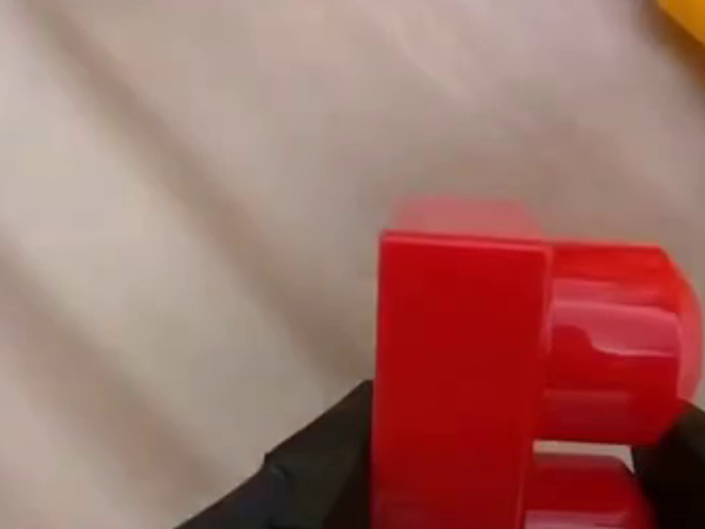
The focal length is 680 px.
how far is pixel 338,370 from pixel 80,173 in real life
around 0.073 m
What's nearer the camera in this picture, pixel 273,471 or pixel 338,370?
pixel 273,471
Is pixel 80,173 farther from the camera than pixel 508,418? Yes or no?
yes
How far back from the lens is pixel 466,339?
around 0.072 m
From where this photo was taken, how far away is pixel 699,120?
around 0.124 m
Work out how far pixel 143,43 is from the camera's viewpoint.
around 0.155 m
